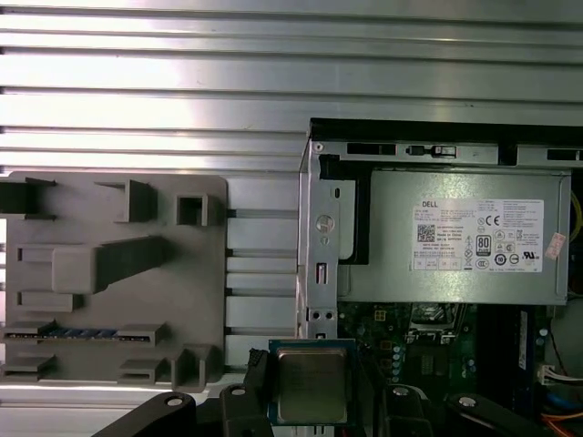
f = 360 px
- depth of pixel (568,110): 14.4 in
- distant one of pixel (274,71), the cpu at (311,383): pixel (274,71)
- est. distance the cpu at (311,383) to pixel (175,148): 11.2 in
